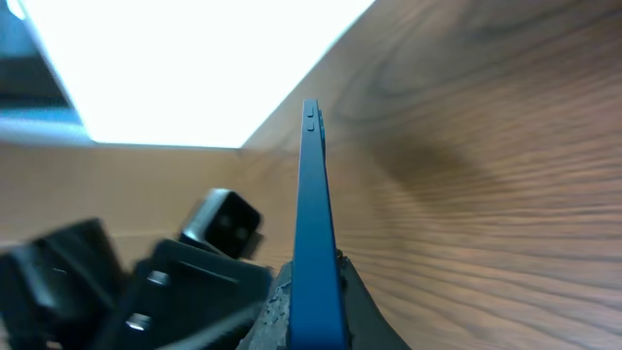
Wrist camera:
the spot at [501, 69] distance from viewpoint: 232 mm
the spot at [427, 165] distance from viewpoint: 294 mm
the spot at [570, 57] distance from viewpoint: 194 mm
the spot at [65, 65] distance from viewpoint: 455 mm
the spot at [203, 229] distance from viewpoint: 215 mm
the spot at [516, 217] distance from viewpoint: 221 mm
